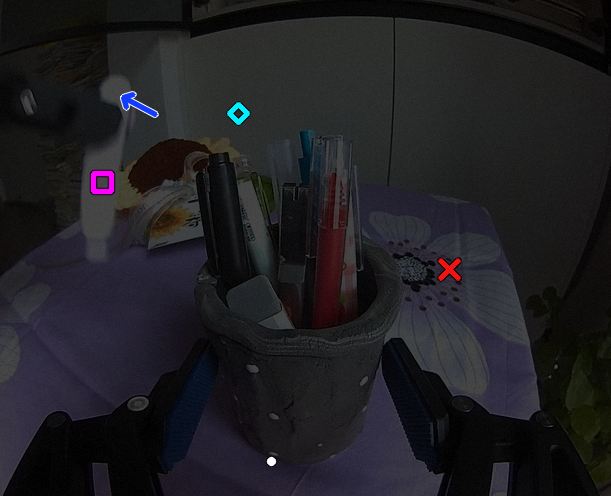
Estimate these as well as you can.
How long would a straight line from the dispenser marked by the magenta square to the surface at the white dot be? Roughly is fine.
0.15 m
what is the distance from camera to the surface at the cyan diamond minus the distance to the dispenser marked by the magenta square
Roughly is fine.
0.58 m
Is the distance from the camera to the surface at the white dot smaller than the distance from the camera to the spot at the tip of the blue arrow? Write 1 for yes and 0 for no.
0
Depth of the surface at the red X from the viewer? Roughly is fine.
0.27 m
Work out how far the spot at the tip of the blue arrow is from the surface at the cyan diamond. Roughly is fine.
0.66 m
